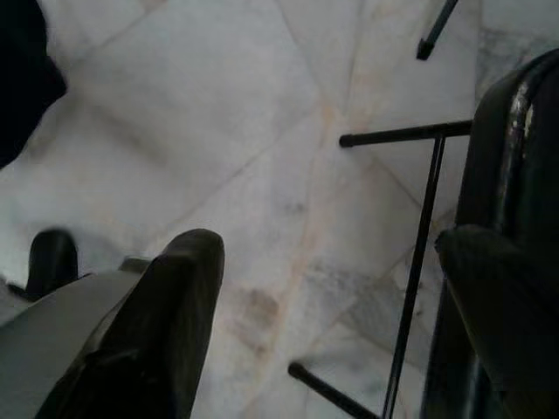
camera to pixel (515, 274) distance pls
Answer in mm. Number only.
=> 72
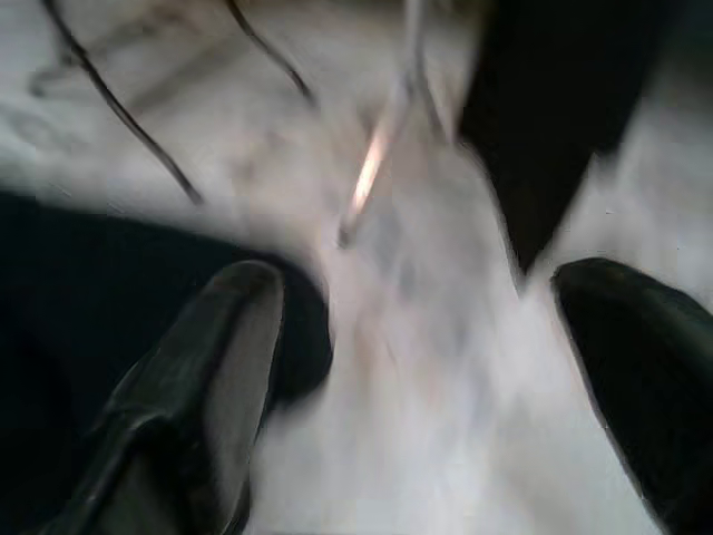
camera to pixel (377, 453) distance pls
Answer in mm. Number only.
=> 783
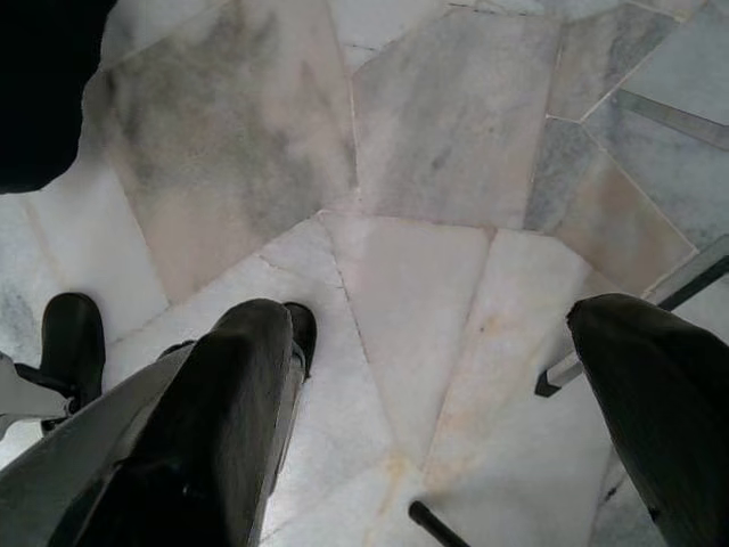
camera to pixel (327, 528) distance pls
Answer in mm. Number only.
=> 620
